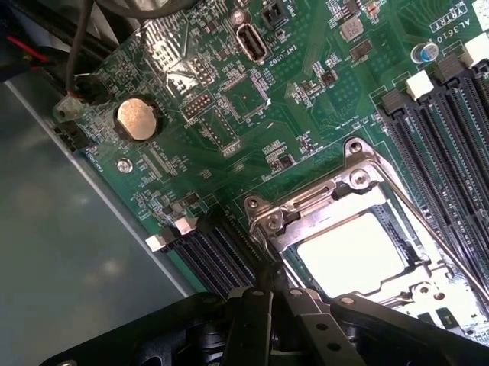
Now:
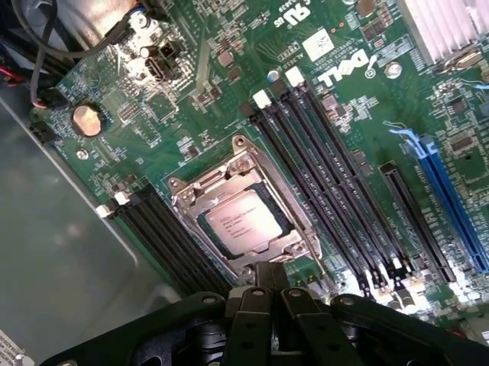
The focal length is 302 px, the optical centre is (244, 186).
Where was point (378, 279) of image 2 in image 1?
out of view
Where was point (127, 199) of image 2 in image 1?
[192, 227]
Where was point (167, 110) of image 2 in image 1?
[254, 103]
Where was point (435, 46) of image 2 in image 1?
out of view
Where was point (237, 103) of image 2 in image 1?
[359, 93]
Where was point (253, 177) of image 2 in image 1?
[374, 196]
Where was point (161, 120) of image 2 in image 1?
[243, 118]
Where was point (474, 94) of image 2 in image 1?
out of view
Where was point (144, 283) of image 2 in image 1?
hidden
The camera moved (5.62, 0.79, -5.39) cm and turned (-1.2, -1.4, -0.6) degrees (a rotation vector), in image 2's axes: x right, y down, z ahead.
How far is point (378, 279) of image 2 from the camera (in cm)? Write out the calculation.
In image 1: out of view, so can't triangulate
Estimated depth ≈ 19.7 cm
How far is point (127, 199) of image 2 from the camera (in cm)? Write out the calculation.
In image 1: (192, 227)
Lens distortion: small
With the camera's turn undone = (192, 227) rotated by (1.2, 1.4, 0.6) degrees = (199, 220)
Parallax in x = 199 - 127 = 72 px
Pixels from centre = 199 - 244 = -45 px
Depth = (focal length · move right - pixels from centre · move ahead) / parallax = (302 · 5.62 - (-45) · (-5.39)) / 72 = (1697.24 - 242.55) / 72 = 1454.69 / 72 = 20.2 cm
